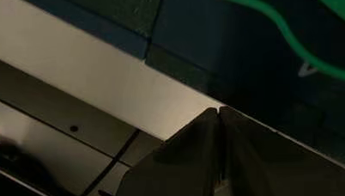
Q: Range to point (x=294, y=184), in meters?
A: 0.08
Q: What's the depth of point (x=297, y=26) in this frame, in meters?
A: 0.10
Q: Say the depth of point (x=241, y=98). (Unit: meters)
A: 0.12
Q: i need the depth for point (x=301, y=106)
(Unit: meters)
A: 0.12
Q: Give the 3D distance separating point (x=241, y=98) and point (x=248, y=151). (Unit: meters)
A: 0.03
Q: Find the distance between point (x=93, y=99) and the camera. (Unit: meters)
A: 0.28
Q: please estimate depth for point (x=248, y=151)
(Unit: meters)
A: 0.10
